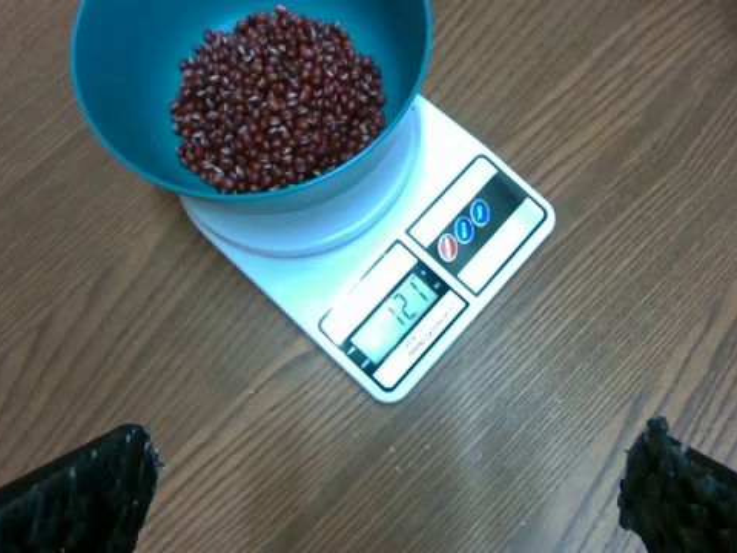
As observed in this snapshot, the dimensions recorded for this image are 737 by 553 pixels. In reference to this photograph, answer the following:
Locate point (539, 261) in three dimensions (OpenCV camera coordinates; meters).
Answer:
(0.104, -0.009, 0.297)

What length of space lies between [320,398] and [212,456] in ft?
0.222

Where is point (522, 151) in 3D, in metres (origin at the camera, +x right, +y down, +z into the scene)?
(0.099, -0.080, 0.315)

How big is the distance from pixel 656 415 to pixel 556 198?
0.139m

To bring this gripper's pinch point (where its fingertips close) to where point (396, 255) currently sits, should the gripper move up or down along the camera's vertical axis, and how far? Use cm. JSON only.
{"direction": "up", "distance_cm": 4.6}

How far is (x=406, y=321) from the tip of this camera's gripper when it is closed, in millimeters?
183

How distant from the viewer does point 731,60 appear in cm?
31.9

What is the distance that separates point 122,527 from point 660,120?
35.6cm

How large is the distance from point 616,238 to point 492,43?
157mm

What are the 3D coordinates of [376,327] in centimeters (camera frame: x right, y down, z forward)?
(0.5, 2.8, 27.6)

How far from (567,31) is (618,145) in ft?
0.297

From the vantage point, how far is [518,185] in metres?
0.290

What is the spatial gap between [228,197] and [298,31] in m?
0.134

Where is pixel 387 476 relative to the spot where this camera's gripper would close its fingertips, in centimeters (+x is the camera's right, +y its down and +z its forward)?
(0.6, 7.7, 17.9)

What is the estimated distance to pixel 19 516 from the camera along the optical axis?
0.066 metres

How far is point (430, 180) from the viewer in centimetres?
29.1

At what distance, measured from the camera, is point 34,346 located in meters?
0.310

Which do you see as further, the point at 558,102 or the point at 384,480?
the point at 558,102

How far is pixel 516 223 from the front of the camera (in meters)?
0.287

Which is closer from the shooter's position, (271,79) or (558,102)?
(271,79)

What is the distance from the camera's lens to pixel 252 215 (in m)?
0.269

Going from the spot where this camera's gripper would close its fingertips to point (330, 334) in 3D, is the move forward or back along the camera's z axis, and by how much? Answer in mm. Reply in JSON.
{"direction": "forward", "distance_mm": 181}

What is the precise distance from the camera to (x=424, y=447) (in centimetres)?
27.6

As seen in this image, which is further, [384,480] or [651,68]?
[651,68]

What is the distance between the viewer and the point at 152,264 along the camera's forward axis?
12.46 inches
